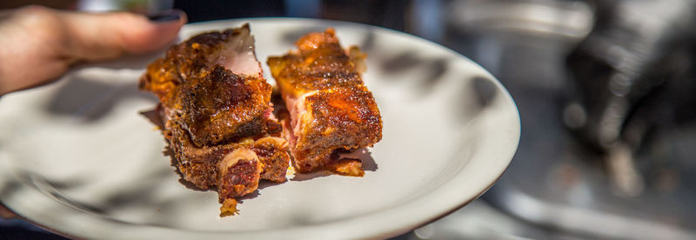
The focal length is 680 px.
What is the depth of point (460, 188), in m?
0.29
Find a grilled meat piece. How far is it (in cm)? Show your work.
Pixel: (219, 113)
Edges: (191, 38), (249, 191)
Size in the image = sqrt((249 - 191)**2 + (191 - 38)**2) = 164 px
True size ~ 8.0 cm
Depth = focal length * true size / size in the image = 680 * 8.0 / 164 = 33.2 cm
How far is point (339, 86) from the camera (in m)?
0.35
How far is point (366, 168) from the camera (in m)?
0.34
